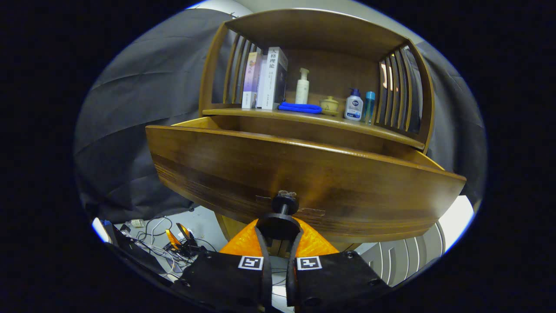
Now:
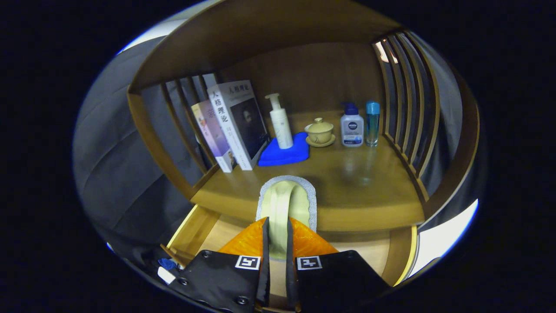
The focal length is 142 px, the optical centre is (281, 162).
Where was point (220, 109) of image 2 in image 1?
[272, 60]
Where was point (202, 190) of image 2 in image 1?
[219, 109]
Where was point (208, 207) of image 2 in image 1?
[225, 112]
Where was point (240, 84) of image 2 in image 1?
[284, 57]
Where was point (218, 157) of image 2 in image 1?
[246, 92]
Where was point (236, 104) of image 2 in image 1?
[280, 64]
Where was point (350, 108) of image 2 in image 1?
[355, 92]
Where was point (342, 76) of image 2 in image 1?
[352, 77]
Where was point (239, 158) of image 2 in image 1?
[266, 97]
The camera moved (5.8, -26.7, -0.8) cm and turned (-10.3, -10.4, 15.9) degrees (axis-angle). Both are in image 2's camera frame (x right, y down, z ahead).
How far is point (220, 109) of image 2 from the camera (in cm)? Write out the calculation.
Same point in image 1: (272, 60)
Lens distortion: too large to triangulate
Depth ≈ 27.9 cm
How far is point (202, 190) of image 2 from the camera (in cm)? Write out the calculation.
Same point in image 1: (219, 109)
Lens distortion: too large to triangulate
Depth ≈ 34.5 cm
